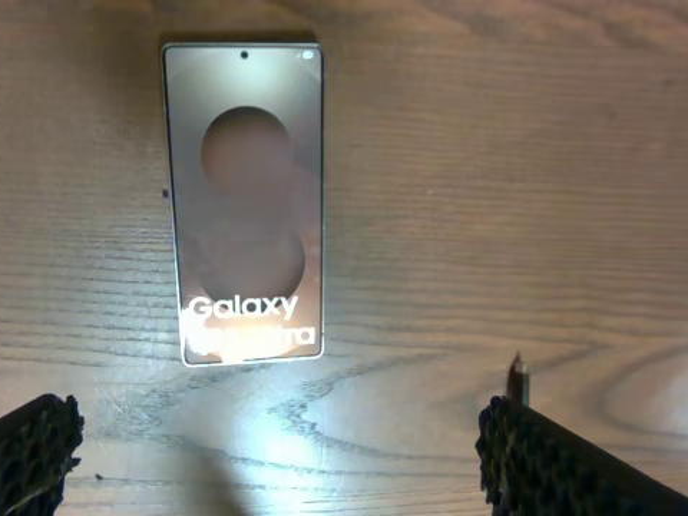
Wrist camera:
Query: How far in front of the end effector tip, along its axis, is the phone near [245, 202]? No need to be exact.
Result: roughly 0.15m
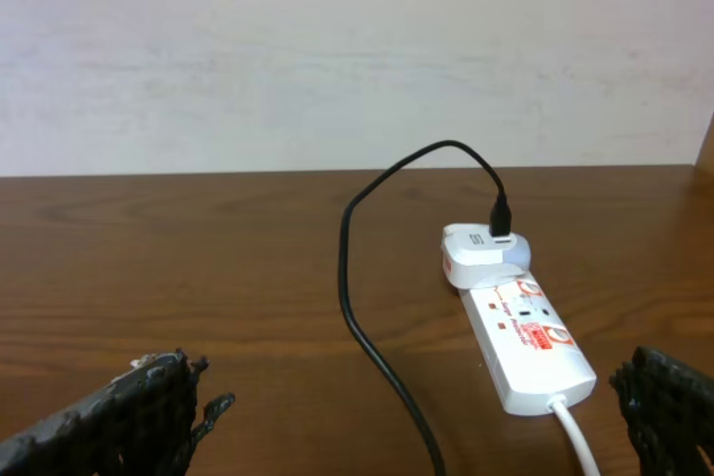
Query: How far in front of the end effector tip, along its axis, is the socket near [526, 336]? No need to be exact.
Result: roughly 0.17m
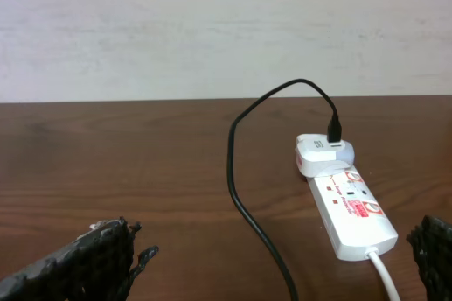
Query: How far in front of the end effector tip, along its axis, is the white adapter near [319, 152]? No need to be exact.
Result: roughly 0.24m
